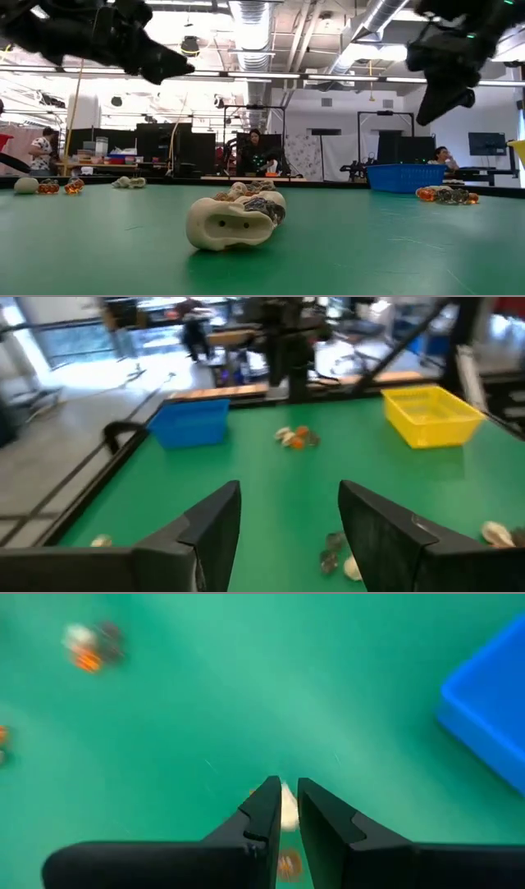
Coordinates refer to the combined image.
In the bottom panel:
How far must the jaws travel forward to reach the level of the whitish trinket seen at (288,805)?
8.4 centimetres
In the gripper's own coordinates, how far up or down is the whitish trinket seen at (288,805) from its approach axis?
down by 6.5 centimetres
